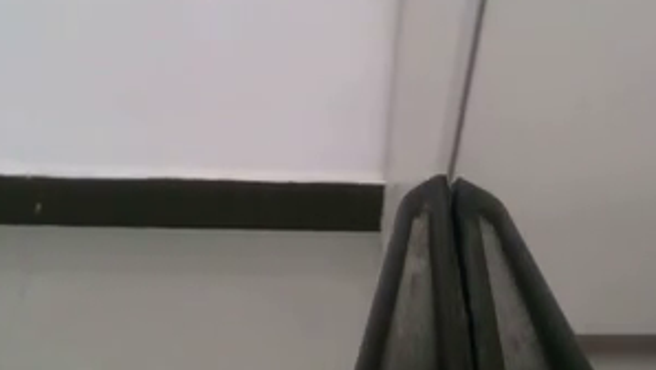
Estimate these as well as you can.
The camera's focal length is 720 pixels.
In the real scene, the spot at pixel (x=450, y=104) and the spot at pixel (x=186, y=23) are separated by 287 millimeters, point to point.
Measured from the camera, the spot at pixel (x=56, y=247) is 681 millimeters away.
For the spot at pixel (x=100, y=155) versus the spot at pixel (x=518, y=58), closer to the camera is the spot at pixel (x=518, y=58).
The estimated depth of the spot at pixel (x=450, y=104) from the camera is 369 millimeters.
